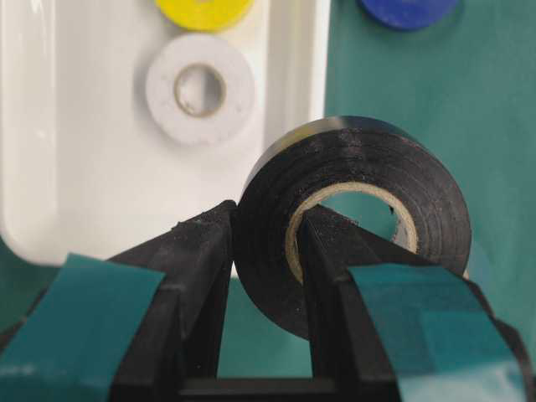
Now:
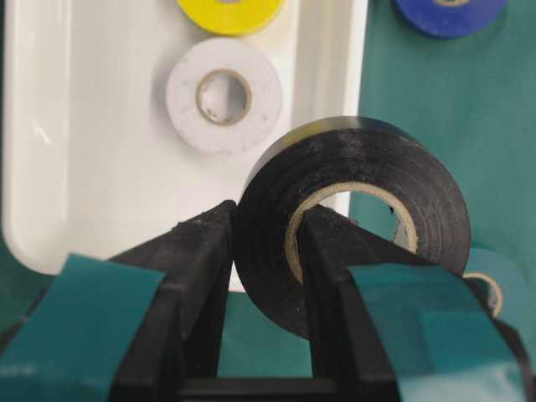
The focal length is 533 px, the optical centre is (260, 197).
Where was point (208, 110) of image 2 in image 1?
[186, 103]
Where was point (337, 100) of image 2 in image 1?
[306, 93]
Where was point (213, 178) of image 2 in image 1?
[192, 168]
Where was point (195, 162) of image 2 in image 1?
[175, 153]
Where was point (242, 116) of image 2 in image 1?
[217, 109]
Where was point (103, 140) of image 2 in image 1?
[87, 134]
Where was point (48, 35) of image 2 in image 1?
[32, 36]
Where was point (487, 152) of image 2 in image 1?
[450, 137]
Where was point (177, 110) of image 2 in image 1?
[156, 103]
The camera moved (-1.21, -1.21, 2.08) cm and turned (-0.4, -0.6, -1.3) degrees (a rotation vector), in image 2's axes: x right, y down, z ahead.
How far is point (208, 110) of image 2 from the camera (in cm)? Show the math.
Same point in image 1: (186, 103)
Lens distortion: small
Corrected for the turn = (186, 103) rotated by (0.4, 0.6, 1.3) degrees = (194, 98)
Parallax in x = 194 - 208 = -14 px
Pixels from centre = 194 - 260 = -66 px
Depth = (focal length * move right - pixels from centre * move ahead) / parallax = (533 * (-1.21) - (-66) * 2.08) / (-14) = (-644.93 - (-137.28)) / (-14) = -507.65 / (-14) = 36.3 cm
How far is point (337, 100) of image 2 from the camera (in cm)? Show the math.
Same point in image 1: (306, 93)
Lens distortion: small
Corrected for the turn = (306, 93) rotated by (0.4, 0.6, 1.3) degrees = (314, 90)
Parallax in x = 314 - 337 = -23 px
Pixels from centre = 314 - 260 = 54 px
Depth = (focal length * move right - pixels from centre * move ahead) / parallax = (533 * (-1.21) - 54 * 2.08) / (-23) = (-644.93 - 112.32) / (-23) = -757.25 / (-23) = 32.9 cm
